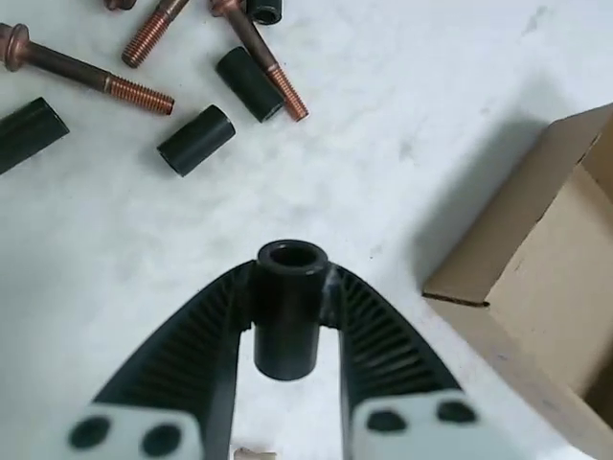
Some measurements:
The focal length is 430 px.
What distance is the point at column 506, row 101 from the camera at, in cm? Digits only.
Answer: 26.5
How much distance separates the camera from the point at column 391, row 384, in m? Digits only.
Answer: 0.085
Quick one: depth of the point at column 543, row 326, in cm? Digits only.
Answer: 25.1
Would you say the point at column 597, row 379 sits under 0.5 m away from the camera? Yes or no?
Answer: Yes.
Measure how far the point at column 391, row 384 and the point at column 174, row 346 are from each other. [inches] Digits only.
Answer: 1.8
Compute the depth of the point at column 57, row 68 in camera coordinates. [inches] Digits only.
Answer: 7.5
